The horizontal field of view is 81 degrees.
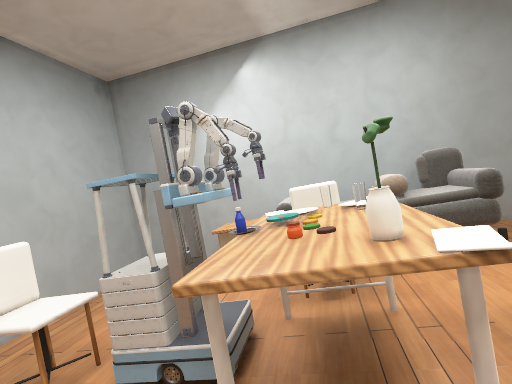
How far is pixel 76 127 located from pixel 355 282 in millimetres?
3784

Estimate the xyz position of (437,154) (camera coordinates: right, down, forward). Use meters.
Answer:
(2.016, -0.416, 3.308)

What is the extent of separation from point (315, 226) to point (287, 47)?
3465mm

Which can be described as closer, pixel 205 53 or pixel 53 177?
pixel 53 177

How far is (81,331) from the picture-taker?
8.438 feet

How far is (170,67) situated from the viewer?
438.8 centimetres

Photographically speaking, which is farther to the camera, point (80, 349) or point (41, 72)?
point (41, 72)

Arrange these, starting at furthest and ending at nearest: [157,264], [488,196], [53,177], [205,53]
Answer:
[205,53], [53,177], [488,196], [157,264]

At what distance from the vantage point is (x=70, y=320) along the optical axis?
9.521 feet

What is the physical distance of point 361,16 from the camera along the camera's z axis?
3.81 m

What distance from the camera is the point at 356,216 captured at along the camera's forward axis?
1.39m

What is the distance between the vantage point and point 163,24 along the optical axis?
11.151 feet

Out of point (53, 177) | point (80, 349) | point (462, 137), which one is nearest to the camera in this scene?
point (80, 349)

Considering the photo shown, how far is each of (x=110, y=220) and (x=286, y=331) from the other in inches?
125.52

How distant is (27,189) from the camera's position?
3063 millimetres

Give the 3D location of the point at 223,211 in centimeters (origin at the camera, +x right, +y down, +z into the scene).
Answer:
(-47.5, 28.5, 435.8)

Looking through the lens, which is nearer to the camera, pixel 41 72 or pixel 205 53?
pixel 41 72

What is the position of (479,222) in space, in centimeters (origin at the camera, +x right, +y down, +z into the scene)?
(199.9, 27.3, 266.5)

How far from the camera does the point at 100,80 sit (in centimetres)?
446.8

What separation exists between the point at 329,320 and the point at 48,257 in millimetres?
2940

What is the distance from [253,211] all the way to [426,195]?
2205 mm

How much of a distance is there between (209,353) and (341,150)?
3133 mm

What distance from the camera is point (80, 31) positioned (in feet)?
10.65
